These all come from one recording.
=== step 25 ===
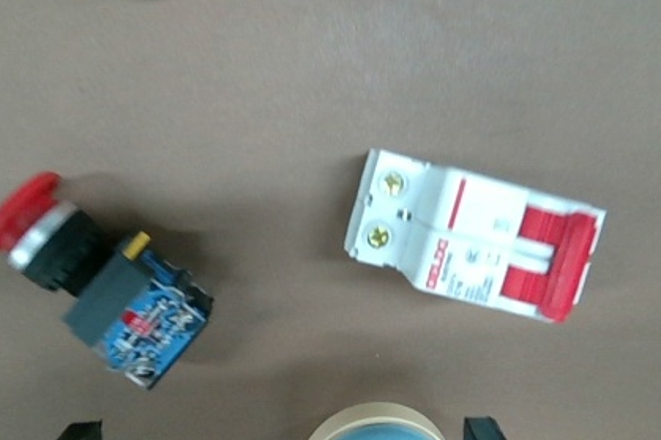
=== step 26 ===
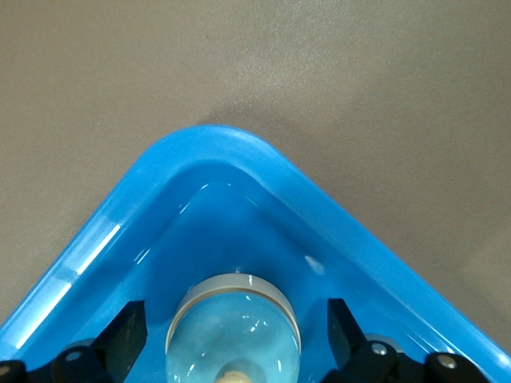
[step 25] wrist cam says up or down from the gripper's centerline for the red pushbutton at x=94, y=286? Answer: up
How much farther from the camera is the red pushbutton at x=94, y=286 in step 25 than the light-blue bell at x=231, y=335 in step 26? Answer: 7.9 cm
